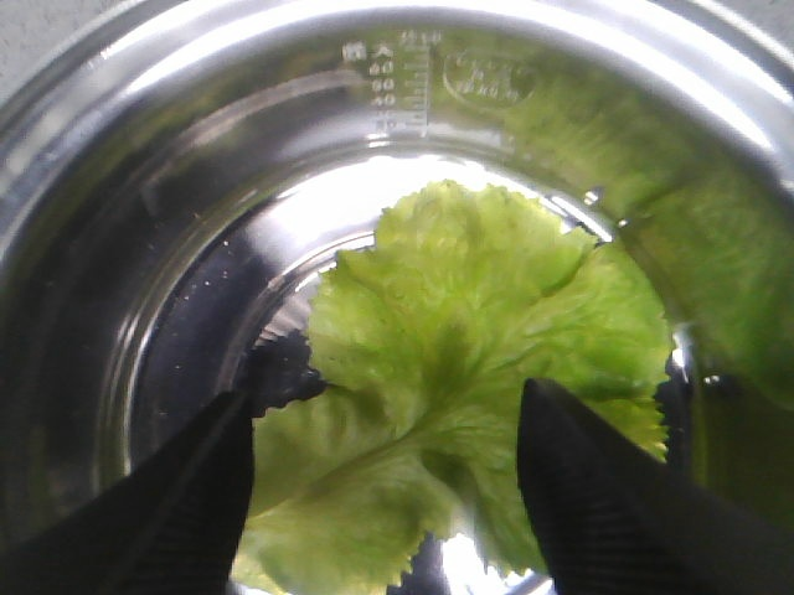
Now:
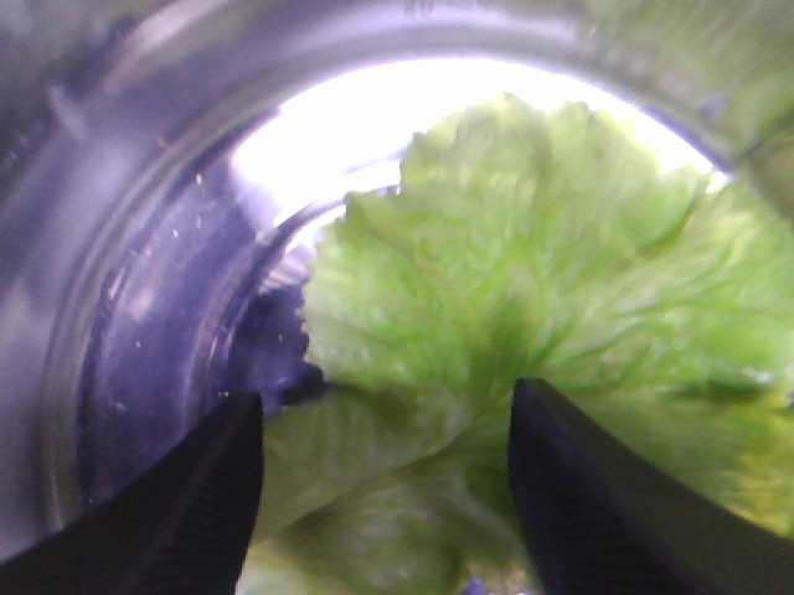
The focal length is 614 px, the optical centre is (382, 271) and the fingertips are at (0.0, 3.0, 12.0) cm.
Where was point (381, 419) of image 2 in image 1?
[360, 410]
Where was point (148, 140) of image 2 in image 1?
[186, 216]
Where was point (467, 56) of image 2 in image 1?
[423, 156]
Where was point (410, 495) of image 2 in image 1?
[381, 470]
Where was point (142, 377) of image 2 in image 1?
[179, 391]
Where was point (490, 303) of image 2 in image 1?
[439, 331]
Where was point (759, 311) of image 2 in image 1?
[624, 334]
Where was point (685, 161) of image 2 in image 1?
[576, 229]
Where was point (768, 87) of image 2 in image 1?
[634, 181]
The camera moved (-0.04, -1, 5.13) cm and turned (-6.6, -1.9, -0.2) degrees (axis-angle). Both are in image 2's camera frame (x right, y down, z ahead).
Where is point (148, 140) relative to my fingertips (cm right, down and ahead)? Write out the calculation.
Match in image 1: (186, 216)
Lens distortion: small
With the camera's turn undone = (186, 216) rotated by (6.6, 1.9, 0.2) degrees = (205, 144)
Parallax in x = 205 − 148 = 57 px
Pixels from centre = 205 − 382 = -177 px
Depth = (focal length × move right − pixels from centre × move ahead) / parallax = (614 × (-0.04) − (-177) × 5.13) / 57 = (-24.56 − (-908.01)) / 57 = 883.45 / 57 = 15.5 cm
Right of the camera = (x − centre x) × depth / focal length = (148 − 382) × 15.5 / 614 = -5.9 cm
Down from the camera = (y − centre y) × depth / focal length = (140 − 271) × 15.5 / 614 = -3.3 cm
From the fingertips = (right, down, depth) − fingertips = (-5.9, -3.3, 15.5) − (0.0, 3.0, 12.0) = (-5.9, -6.3, 3.5) cm
Would the fingertips close on that exact spot? no
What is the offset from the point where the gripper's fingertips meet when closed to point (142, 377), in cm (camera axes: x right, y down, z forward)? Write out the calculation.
Match in image 1: (179, 391)
Lens distortion: small
With the camera's turn undone = (179, 391) rotated by (6.6, 1.9, 0.2) degrees = (204, 317)
Parallax in x = 204 − 142 = 62 px
Pixels from centre = 204 − 382 = -178 px
Depth = (focal length × move right − pixels from centre × move ahead) / parallax = (614 × (-0.04) − (-178) × 5.13) / 62 = (-24.56 − (-913.14)) / 62 = 888.58 / 62 = 14.3 cm
Right of the camera = (x − centre x) × depth / focal length = (142 − 382) × 14.3 / 614 = -5.6 cm
Down from the camera = (y − centre y) × depth / focal length = (377 − 271) × 14.3 / 614 = 2.5 cm
From the fingertips = (right, down, depth) − fingertips = (-5.6, 2.5, 14.3) − (0.0, 3.0, 12.0) = (-5.6, -0.5, 2.3) cm
Would the fingertips close on that exact spot? no
